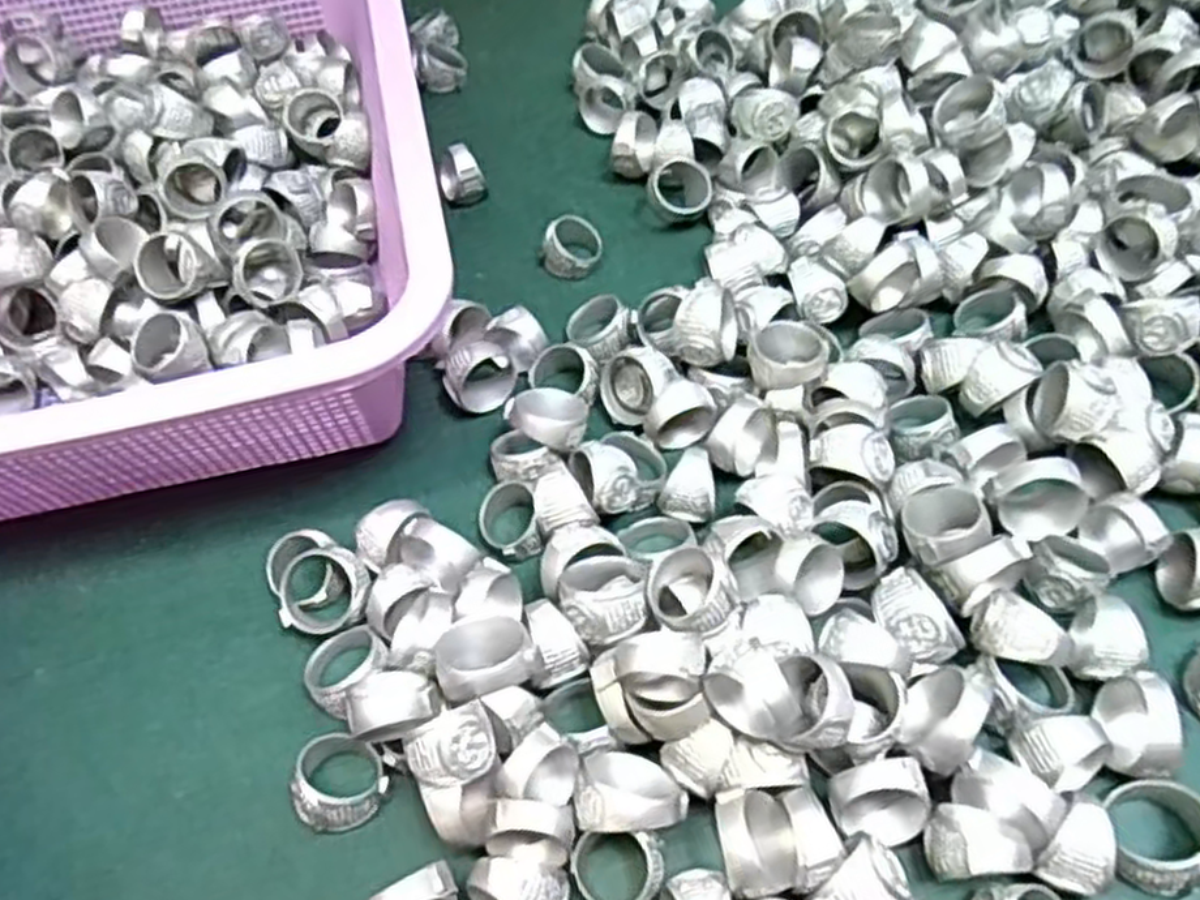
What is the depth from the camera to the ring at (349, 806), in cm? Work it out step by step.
Edge pixels: (339, 732), (339, 833)
Actual size parallel to the image plane ≈ 2.9 cm
Size in pixels = 833 - 732 = 101 px
Focal length ≈ 1010 px
Depth = focal length · actual size / size in pixels = 1010 · 2.9 / 101 = 29.0 cm
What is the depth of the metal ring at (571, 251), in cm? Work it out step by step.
Edge pixels: (571, 214), (571, 280)
Actual size parallel to the image plane ≈ 2.7 cm
Size in pixels = 280 - 214 = 66 px
Depth = focal length · actual size / size in pixels = 1010 · 2.7 / 66 = 41.3 cm
